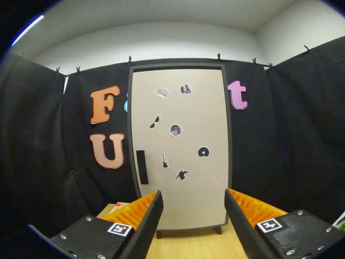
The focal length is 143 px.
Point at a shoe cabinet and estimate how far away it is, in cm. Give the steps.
Position in the image: (180, 144)
Opposite edges: (131, 146), (231, 146)
Size in pixels = 231 - 131 = 100 px
True size: about 32.0 cm
Distance = focal length * true size / size in pixels = 143 * 32.0 / 100 = 45.8 cm
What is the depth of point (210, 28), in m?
1.22
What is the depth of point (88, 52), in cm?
93.0
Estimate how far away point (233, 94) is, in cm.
103.0
